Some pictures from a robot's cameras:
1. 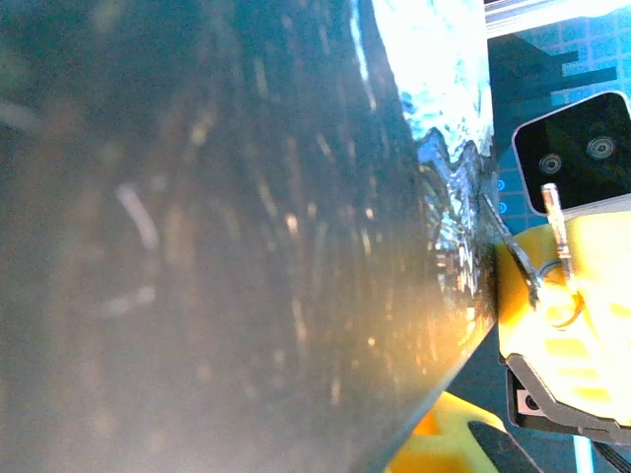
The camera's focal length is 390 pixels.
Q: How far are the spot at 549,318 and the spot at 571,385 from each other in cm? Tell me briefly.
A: Estimated: 3.0 cm.
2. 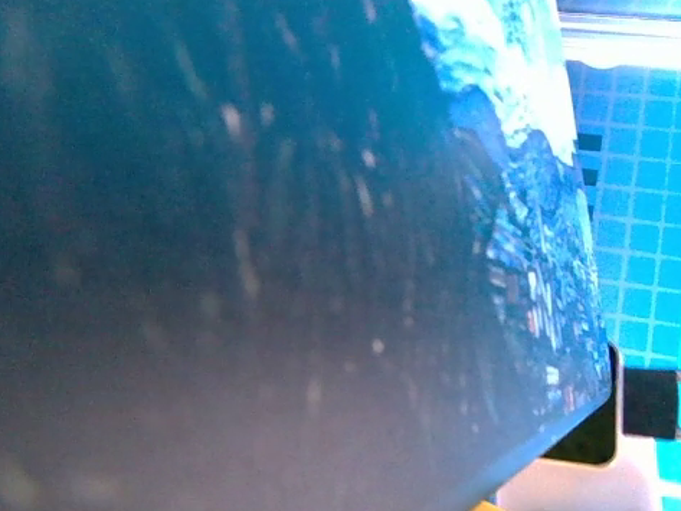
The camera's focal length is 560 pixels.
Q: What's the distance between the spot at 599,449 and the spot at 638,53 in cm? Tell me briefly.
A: About 63.7 cm, straight-line.
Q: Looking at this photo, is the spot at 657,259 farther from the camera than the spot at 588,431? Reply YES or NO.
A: YES
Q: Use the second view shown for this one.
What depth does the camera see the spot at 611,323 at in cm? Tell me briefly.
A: Looks like 63.8 cm.
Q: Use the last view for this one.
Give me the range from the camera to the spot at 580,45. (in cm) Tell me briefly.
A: About 68.7 cm.
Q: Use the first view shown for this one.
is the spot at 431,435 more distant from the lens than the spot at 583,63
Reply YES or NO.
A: NO
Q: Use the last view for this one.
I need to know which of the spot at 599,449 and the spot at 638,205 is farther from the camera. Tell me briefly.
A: The spot at 638,205 is the more distant one.
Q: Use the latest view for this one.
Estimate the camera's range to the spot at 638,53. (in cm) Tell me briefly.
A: 67.9 cm or so.
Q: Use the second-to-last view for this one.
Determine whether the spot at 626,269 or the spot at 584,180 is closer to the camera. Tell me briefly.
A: The spot at 626,269, it seems.
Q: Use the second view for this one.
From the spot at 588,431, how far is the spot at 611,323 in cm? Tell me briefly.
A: My estimate is 50.5 cm.
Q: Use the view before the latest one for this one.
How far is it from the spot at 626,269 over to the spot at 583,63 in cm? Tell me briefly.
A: Estimated: 66.8 cm.
